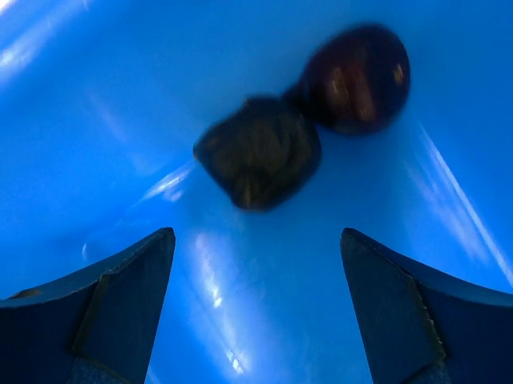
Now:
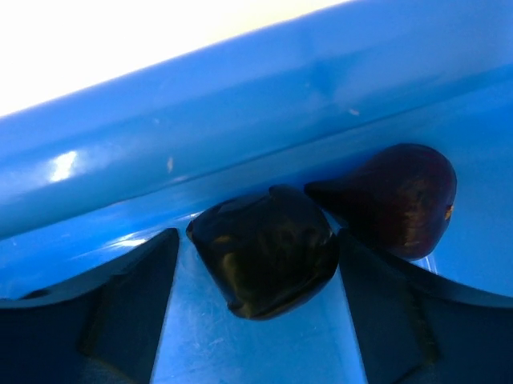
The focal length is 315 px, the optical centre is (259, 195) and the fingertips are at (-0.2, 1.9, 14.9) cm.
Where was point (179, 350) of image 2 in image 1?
[223, 271]
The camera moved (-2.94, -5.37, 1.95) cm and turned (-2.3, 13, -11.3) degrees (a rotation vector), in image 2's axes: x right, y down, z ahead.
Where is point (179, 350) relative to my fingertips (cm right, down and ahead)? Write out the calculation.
Match in image 1: (223, 271)
Lens distortion: small
Without the rotation = (223, 271) rotated by (2.3, -13, 11.3) degrees = (134, 246)
Shift in y = 246 − 350 = -104 px
Pixels from centre = 246 − 195 = 51 px
Depth = (focal length × move down − pixels from centre × move ahead) ÷ shift = (315 × (-5.37) − 51 × 1.95) ÷ (-104) = (-1691.55 − 99.45) ÷ (-104) = -1791 ÷ (-104) = 17.2 cm
Right of the camera = (x − centre x) × depth ÷ focal length = (179 − 259) × 17.2 ÷ 315 = -4.4 cm
Down from the camera = (y − centre y) × depth ÷ focal length = (350 − 195) × 17.2 ÷ 315 = 8.5 cm
Offset = (right, down, depth) − fingertips = (-4.4, 8.5, 17.2) − (-0.2, 1.9, 14.9) = (-4.2, 6.6, 2.3) cm
Between the fingers? no
